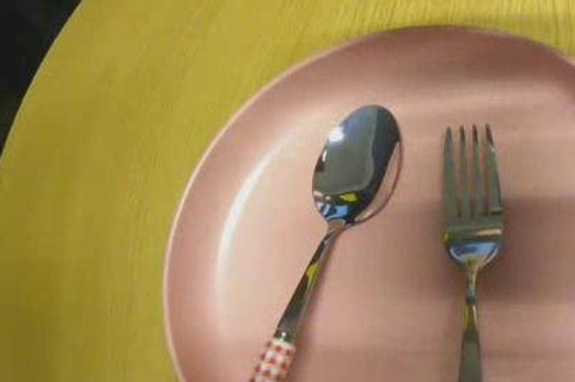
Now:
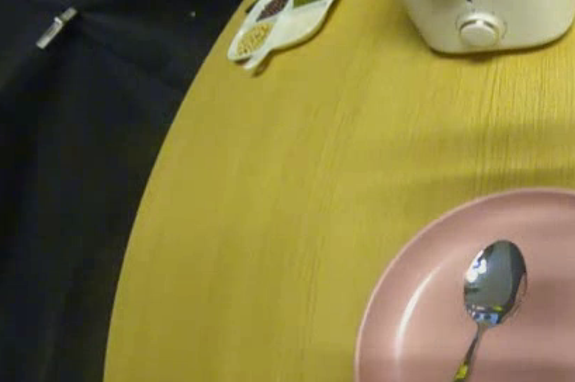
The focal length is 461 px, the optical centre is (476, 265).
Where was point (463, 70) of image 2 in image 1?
out of view
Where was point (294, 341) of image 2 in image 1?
[122, 263]
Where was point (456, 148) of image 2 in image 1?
[332, 9]
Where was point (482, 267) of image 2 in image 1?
[339, 141]
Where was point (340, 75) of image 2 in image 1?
out of view
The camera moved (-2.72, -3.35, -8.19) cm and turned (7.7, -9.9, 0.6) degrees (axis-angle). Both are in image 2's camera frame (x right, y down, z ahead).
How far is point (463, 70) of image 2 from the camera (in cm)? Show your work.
Match in image 1: out of view, so can't triangulate
Depth by eye ≈ 34.0 cm
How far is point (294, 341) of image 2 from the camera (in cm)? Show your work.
Match in image 1: (122, 263)
Lens distortion: too large to triangulate
Depth by eye ≈ 31.0 cm
